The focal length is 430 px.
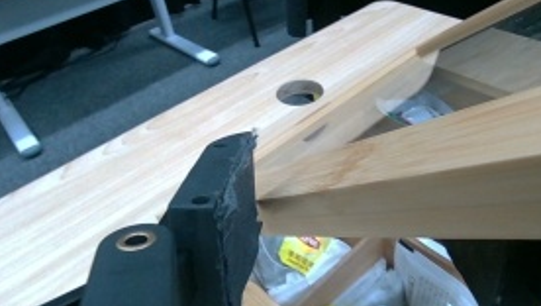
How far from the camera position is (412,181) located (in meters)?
0.071

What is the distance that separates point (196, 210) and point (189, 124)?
1.195 ft

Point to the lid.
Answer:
[532, 150]

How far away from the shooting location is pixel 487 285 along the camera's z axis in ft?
0.259

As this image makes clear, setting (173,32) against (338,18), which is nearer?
(338,18)

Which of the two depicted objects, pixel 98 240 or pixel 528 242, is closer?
pixel 528 242

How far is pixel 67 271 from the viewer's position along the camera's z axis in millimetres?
315

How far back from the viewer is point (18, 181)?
1473 millimetres

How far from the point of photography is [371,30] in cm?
54.2

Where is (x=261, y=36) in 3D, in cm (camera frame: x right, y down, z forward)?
(-3.3, -53.7, 201.9)

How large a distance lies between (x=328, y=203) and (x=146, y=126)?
0.378m

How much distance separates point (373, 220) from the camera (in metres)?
0.084

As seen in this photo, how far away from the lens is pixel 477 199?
0.206 feet

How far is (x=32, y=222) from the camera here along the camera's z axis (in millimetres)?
360

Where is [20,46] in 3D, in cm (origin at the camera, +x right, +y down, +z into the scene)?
(-104.2, -44.6, 194.0)

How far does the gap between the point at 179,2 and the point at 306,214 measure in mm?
2403

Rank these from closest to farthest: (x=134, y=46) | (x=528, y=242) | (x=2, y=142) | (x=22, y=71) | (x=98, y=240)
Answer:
(x=528, y=242)
(x=98, y=240)
(x=2, y=142)
(x=22, y=71)
(x=134, y=46)
